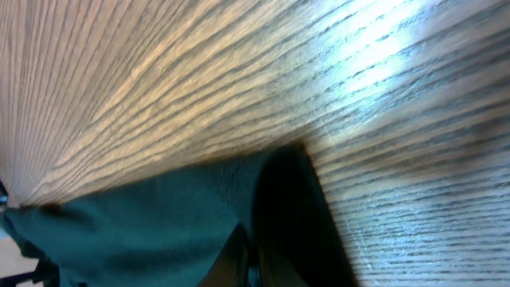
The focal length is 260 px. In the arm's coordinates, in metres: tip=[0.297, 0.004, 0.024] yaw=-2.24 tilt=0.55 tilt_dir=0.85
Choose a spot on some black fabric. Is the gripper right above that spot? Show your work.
Black fabric: at (139, 234)
Spot straight below the gripper: (288, 196)
Gap right in the picture ≈ -0.132 m
Gap up in the picture ≈ -0.088 m
Picture right, in the arm's axes = (cos(yaw), sin(yaw)) = (cos(-2.24), sin(-2.24)) = (-0.620, -0.784)
Picture up, in the arm's axes = (-sin(yaw), cos(yaw)) = (0.784, -0.620)
Move = gap right × picture right + gap up × picture up = -0.132 × (-0.620, -0.784) + (-0.088) × (0.784, -0.620) = (0.013, 0.158) m
Goal = tip + move = (0.297, 0.004) + (0.013, 0.158) = (0.310, 0.162) m
Length of the move = √(0.013² + 0.158²) = 0.159 m
Lined up (within 0.02 m)? 0.159 ≥ 0.02, so no
